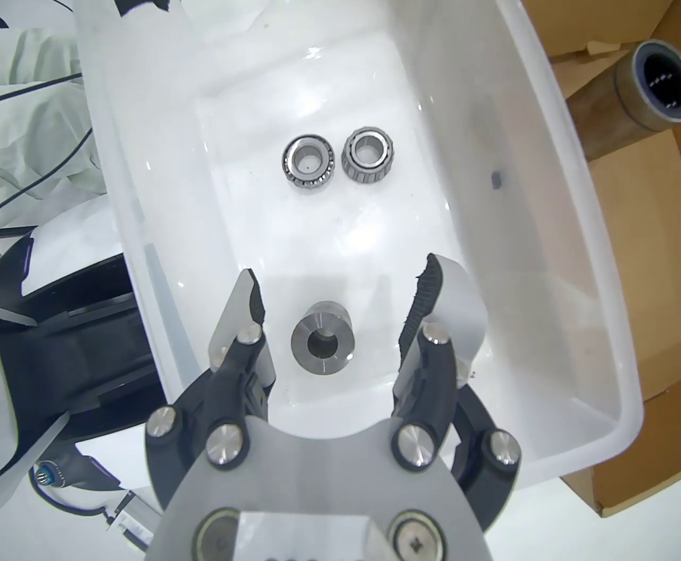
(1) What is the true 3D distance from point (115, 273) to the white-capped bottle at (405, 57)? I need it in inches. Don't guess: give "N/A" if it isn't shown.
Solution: N/A
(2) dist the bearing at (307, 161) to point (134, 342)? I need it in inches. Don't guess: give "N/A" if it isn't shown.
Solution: 21 in
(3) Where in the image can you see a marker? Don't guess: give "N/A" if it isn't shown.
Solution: N/A
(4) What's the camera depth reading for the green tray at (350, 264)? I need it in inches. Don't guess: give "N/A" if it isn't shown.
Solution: N/A
